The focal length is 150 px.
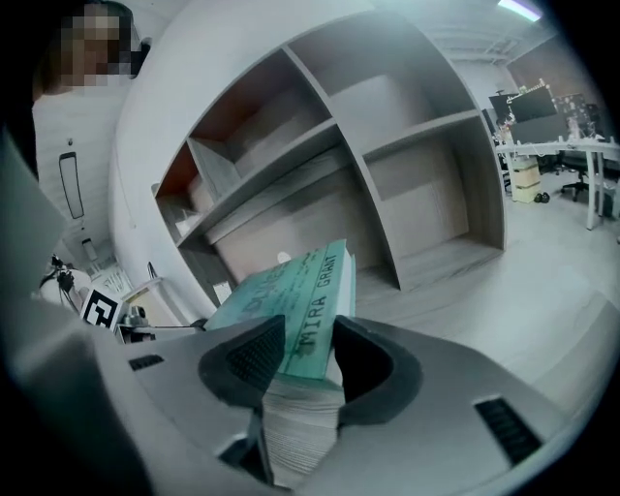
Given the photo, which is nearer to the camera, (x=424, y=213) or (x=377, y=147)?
(x=377, y=147)

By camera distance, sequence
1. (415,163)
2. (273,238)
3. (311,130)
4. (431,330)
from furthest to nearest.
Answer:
(273,238) > (415,163) > (311,130) > (431,330)

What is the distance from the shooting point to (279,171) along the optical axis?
305 millimetres

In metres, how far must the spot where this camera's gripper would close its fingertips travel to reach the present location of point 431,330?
0.198

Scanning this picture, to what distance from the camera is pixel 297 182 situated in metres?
0.350

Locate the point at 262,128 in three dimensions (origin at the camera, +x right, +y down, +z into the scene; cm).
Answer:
(-13.2, -32.6, 32.8)

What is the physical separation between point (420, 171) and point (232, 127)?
1.690 feet

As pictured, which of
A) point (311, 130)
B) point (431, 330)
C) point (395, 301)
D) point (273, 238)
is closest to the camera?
point (431, 330)

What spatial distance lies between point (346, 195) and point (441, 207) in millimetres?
248

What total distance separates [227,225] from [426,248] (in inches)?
24.41

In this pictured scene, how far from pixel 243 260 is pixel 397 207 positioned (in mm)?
527

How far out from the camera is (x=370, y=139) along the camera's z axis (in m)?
0.280

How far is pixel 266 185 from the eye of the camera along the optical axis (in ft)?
1.168

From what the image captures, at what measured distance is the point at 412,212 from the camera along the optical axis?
0.315 metres

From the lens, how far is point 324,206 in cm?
37.2

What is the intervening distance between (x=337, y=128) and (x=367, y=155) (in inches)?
2.72

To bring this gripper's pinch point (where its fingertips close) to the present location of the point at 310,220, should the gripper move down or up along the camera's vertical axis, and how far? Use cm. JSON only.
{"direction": "up", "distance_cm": 12.4}

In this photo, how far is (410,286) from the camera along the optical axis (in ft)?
0.839

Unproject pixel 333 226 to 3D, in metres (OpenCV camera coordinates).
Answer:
(0.064, -0.054, 0.386)

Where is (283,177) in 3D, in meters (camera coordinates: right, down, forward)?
(-0.068, -0.176, 0.351)

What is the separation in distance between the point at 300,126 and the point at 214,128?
0.233m

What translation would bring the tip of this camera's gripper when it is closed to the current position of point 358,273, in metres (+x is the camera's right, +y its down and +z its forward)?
(0.145, 0.025, 0.290)

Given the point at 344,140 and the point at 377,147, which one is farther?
the point at 344,140

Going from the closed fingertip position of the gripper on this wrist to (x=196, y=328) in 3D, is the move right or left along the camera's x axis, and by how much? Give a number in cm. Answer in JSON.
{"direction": "left", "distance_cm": 15.0}

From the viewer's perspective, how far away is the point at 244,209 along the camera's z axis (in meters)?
0.418

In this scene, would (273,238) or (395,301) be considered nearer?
(395,301)

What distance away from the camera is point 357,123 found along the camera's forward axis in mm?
272
